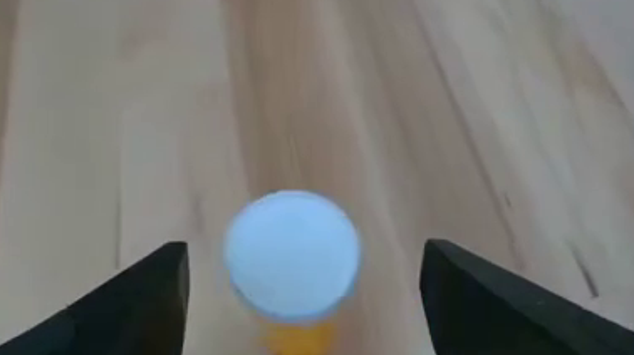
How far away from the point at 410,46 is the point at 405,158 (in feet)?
0.163

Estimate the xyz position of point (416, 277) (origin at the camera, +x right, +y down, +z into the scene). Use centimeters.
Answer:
(2.9, 3.0, 16.6)

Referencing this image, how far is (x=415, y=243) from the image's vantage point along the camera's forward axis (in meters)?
0.171

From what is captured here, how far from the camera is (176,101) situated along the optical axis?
0.649ft

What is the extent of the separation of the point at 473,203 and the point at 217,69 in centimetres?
10.4

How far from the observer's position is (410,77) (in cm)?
20.2

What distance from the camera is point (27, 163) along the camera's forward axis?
0.185 m

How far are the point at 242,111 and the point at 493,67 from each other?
9.2 centimetres

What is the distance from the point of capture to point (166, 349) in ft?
0.283

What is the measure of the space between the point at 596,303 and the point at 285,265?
0.343 ft

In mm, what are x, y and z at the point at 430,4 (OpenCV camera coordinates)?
(44, -69, 220)

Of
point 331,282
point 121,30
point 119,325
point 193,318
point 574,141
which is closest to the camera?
point 119,325

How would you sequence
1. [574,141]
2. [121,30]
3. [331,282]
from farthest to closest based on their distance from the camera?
[121,30], [574,141], [331,282]

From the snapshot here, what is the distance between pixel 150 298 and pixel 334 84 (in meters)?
0.138

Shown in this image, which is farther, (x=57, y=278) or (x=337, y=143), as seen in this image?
(x=337, y=143)

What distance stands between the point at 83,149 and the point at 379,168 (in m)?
0.105

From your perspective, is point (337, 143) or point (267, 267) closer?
point (267, 267)

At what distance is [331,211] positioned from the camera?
0.109 meters

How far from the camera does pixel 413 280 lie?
166 mm

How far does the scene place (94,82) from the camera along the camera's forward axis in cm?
20.3

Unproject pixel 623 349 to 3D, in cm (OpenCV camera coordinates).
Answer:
(3.5, 2.0, 6.7)

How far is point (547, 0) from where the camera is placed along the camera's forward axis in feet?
0.721

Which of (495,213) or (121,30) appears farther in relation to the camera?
(121,30)
